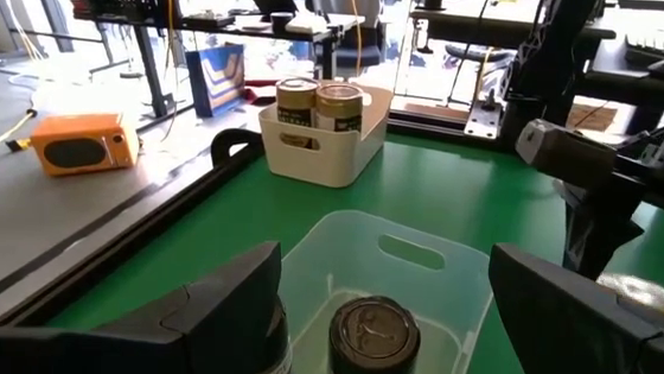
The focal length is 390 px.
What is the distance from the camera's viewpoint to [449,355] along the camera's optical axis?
0.949 feet

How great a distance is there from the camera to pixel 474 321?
0.920 feet

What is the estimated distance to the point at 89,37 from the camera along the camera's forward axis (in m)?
3.912

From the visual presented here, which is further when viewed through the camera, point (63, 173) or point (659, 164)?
point (63, 173)

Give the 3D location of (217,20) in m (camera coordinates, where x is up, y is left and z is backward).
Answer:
(0.870, 0.598, -2.053)

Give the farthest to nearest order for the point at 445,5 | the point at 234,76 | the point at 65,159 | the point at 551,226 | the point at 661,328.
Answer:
the point at 234,76, the point at 65,159, the point at 445,5, the point at 551,226, the point at 661,328

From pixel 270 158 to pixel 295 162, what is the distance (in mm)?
39

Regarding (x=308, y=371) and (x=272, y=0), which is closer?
(x=308, y=371)

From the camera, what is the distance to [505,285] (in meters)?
0.094

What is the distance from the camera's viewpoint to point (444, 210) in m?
0.458

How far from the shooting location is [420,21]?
968mm

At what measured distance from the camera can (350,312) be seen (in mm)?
189

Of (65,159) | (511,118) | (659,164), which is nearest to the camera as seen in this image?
(659,164)

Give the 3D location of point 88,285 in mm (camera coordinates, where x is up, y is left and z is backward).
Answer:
(-88, 217, -349)

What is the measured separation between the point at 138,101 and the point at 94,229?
5.677 ft

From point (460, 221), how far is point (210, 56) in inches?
117.77

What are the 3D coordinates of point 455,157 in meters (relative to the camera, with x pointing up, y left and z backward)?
(0.045, -0.190, -0.578)

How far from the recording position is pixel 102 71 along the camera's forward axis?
3.704 meters

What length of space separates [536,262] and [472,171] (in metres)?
0.484

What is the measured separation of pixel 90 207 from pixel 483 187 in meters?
2.024

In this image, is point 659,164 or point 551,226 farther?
point 551,226

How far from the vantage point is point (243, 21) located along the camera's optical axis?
2.104 m

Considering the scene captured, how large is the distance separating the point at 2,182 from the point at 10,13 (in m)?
2.778
